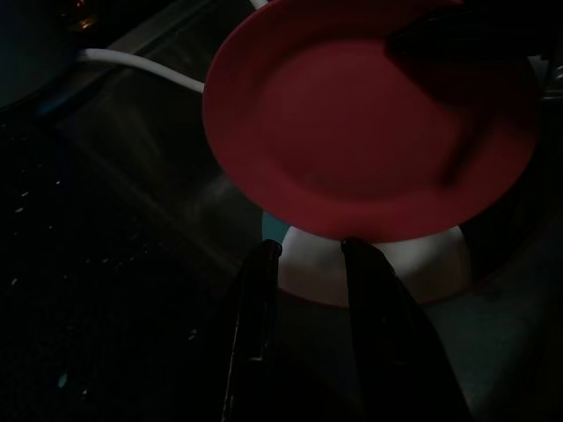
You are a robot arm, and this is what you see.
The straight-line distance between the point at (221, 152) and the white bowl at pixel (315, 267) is 128 millimetres.
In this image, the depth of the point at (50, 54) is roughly 298 millimetres.
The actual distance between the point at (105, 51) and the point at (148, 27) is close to 62 millimetres.
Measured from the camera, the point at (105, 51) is 336 millimetres away.
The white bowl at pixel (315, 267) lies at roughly 301 millimetres from the camera.
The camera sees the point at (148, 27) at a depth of 374 millimetres.
